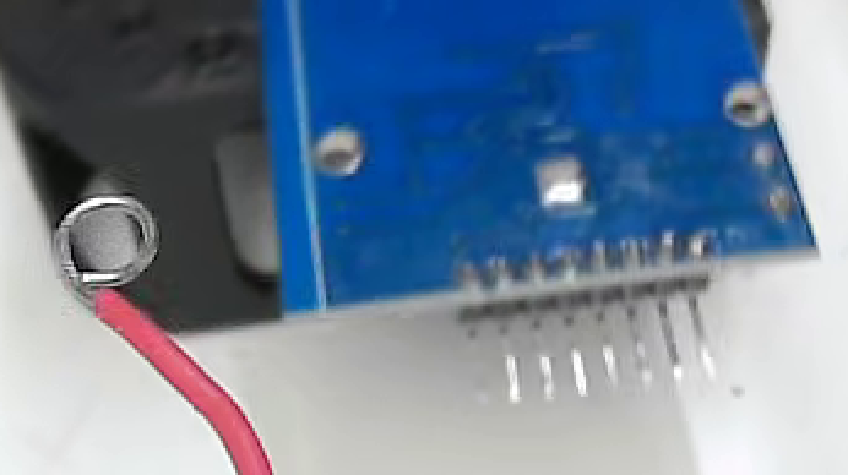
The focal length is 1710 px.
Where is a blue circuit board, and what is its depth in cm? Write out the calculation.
Position in the image: (503, 18)
Edge pixels: (268, 81), (751, 39)
Size in the image = √((751 − 268)² + (81 − 39)²) = 485 px
Actual size ≈ 8.9 cm
Depth = focal length × actual size ÷ size in the image = 1710 × 8.9 ÷ 485 = 31.4 cm
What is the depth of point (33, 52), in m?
0.312
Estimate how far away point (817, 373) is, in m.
0.352
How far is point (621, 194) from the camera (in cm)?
28.2
